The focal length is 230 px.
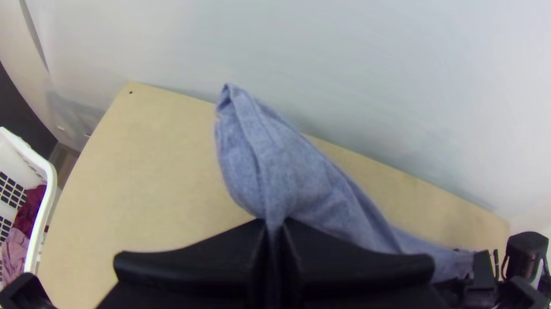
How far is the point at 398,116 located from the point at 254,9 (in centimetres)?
27.5

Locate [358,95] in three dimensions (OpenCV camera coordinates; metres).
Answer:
(0.126, -0.092, 0.322)

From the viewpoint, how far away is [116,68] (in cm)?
34.3

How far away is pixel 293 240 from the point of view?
68 mm

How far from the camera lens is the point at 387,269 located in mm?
39

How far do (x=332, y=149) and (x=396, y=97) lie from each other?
0.476 feet

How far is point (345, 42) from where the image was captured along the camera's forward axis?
254 mm

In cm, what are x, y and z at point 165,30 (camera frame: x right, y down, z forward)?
(-16.2, -18.8, 27.2)

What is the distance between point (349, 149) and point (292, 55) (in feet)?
0.74

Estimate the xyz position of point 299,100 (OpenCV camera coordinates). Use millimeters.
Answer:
(39, -88, 357)

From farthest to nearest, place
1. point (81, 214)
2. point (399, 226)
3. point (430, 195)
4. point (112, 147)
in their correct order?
1. point (430, 195)
2. point (399, 226)
3. point (112, 147)
4. point (81, 214)

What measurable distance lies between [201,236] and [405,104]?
1.182 ft

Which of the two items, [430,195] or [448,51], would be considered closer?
[448,51]

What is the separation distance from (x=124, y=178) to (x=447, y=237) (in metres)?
0.62

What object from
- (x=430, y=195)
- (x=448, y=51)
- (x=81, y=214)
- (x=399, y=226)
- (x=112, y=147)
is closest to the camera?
(x=448, y=51)

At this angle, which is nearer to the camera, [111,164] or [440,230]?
[111,164]

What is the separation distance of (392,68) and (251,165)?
0.862ft

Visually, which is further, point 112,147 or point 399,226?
point 399,226

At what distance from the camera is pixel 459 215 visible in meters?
0.39

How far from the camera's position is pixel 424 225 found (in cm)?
35.8

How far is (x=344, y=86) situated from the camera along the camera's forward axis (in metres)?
0.32

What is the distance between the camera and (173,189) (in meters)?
0.30

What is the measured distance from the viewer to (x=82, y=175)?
26.5 cm
